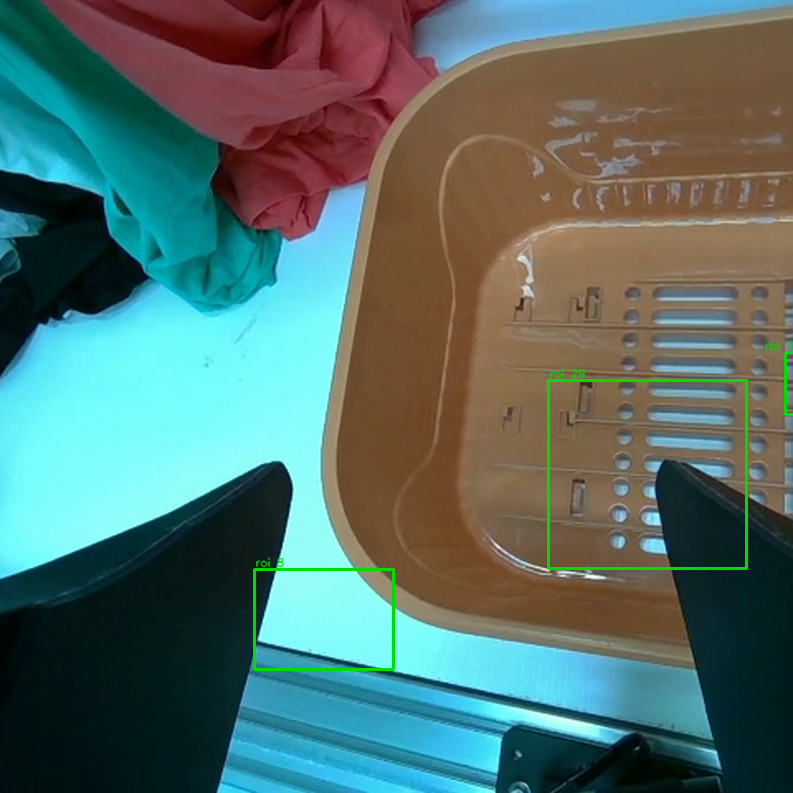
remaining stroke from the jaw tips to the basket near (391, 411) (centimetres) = 12.4
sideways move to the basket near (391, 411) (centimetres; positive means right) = -4.2
